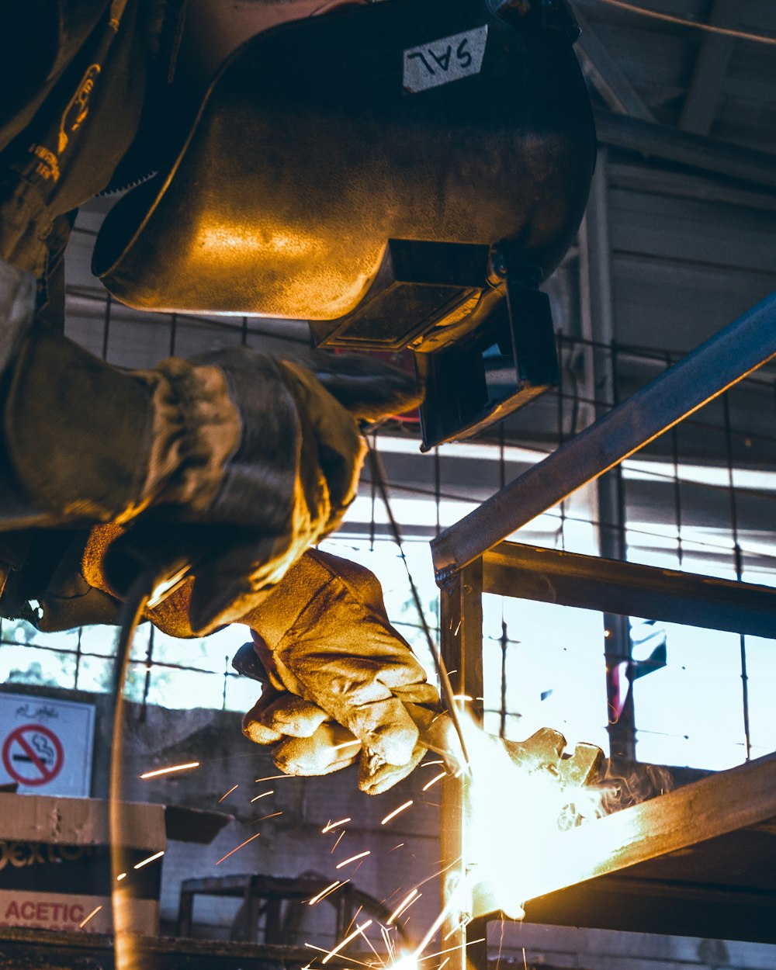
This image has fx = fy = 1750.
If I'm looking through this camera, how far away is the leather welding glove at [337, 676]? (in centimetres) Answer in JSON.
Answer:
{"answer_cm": 149.0}
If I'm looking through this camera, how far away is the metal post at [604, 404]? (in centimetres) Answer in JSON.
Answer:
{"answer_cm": 476.2}
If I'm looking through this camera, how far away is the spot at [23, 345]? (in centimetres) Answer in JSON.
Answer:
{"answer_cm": 110.3}
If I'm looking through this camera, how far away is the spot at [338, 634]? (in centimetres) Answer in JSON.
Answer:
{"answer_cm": 148.8}
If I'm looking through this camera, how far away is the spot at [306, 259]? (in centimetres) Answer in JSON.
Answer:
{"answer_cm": 130.4}
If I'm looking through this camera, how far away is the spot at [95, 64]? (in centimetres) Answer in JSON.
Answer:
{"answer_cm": 122.4}
